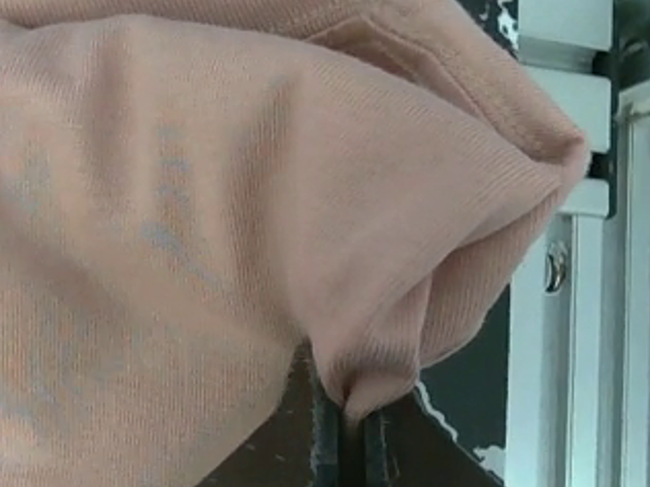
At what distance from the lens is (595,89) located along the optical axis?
0.23 meters

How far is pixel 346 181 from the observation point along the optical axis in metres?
0.14

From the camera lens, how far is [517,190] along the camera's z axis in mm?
130

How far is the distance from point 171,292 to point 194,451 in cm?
2.9

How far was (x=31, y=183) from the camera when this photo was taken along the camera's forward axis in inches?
5.84

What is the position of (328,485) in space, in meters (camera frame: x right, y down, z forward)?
(0.000, 0.026, 0.085)

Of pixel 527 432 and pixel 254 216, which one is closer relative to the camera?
pixel 254 216

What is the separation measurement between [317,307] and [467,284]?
26 millimetres

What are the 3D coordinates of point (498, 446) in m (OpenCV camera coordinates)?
(0.042, 0.049, 0.191)

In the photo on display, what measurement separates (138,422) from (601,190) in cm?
14.6

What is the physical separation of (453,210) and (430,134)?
14 millimetres

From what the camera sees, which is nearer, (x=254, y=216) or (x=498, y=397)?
(x=254, y=216)

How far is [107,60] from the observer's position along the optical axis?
0.491ft

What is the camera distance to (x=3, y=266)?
146mm

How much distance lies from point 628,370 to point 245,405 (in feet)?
0.43

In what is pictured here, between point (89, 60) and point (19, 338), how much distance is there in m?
0.05

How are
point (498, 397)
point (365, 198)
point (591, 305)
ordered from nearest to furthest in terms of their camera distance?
1. point (365, 198)
2. point (498, 397)
3. point (591, 305)

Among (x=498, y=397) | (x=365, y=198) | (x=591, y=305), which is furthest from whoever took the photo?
(x=591, y=305)

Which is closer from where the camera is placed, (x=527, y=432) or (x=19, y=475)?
(x=19, y=475)

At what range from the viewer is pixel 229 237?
146 mm

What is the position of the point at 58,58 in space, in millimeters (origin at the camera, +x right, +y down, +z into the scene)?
(-49, -34, 150)

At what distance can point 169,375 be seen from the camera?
0.484ft

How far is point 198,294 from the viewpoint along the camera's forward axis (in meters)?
0.15
